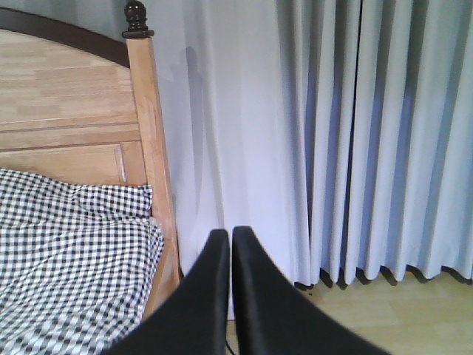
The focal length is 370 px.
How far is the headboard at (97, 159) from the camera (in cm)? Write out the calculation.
True size ~ 45.9 cm
Opposite edges: (16, 169), (166, 151)
Size in the image = sqrt((166 - 16)**2 + (169 - 151)**2) = 151 px
Distance from the camera = focal length * true size / size in the image = 370 * 45.9 / 151 = 112.5 cm
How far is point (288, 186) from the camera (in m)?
1.28
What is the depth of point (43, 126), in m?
1.10
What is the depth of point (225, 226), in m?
1.24
